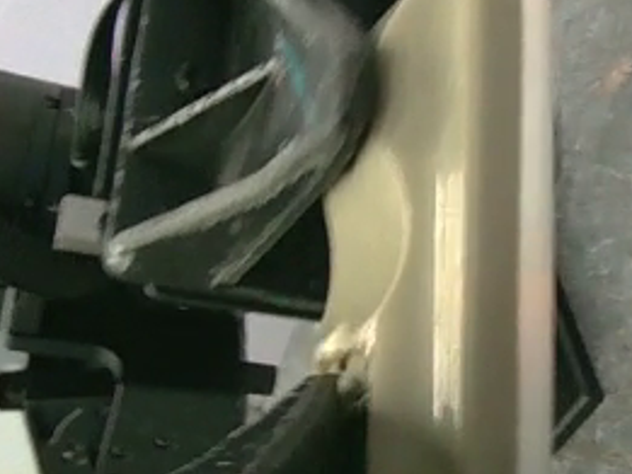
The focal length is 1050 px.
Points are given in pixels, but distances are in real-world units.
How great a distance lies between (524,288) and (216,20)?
0.113 metres

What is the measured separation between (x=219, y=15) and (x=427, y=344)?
111 millimetres

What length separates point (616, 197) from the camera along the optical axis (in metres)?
0.443

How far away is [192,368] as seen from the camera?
332 millimetres

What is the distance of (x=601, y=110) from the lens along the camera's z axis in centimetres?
47.4

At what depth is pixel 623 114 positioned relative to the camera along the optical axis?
45.7 centimetres

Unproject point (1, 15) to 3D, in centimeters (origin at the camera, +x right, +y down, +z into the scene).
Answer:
(-19.5, -14.1, 73.1)

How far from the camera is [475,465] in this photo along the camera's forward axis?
0.396 ft

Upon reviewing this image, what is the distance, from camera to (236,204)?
16.9 centimetres

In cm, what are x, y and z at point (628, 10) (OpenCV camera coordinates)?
(14.7, -10.7, 47.8)

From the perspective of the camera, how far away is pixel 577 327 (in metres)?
0.441

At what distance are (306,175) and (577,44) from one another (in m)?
0.387

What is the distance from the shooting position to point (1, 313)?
0.324m

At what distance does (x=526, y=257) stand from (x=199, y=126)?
84 millimetres

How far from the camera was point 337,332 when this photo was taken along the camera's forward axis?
0.153m

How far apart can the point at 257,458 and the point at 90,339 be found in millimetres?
224

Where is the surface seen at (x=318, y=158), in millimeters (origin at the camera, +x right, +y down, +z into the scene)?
(1, -11, 148)
